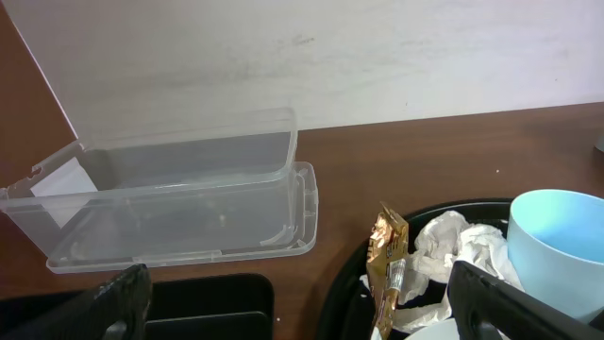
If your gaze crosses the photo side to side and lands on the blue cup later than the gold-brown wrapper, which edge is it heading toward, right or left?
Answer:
Right
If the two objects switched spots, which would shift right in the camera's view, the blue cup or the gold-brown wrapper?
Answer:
The gold-brown wrapper
